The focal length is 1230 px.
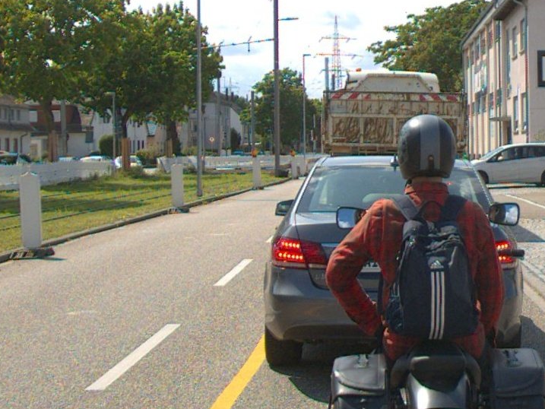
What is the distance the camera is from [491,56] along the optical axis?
6575 centimetres

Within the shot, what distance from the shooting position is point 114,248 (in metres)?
19.9

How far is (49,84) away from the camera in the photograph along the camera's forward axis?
56.5 m

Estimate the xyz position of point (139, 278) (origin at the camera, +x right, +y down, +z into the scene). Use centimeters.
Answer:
(-161, 86, 1532)

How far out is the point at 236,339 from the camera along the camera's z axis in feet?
33.7

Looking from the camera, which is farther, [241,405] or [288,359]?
[288,359]

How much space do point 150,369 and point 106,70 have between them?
214 ft

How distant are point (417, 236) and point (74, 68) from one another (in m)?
57.4

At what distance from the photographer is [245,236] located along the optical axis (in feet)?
71.3

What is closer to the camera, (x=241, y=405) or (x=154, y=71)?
(x=241, y=405)

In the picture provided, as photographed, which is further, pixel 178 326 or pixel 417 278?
pixel 178 326

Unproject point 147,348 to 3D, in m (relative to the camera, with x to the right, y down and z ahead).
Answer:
(-0.96, 1.07, 9.85)

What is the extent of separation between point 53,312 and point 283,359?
4.32m

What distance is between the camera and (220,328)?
1086cm

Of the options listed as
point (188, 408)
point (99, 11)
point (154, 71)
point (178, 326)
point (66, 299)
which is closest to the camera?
point (188, 408)

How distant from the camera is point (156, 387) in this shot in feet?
27.2

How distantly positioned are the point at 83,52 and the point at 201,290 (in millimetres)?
46816

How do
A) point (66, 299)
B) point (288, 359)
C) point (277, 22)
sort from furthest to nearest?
point (277, 22) > point (66, 299) > point (288, 359)

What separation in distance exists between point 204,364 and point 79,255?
10.4 metres

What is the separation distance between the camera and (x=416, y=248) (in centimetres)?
458

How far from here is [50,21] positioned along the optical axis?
55.3m

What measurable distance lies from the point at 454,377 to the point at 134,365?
4.85m

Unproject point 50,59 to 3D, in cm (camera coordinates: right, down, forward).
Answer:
(-999, -628, 5706)
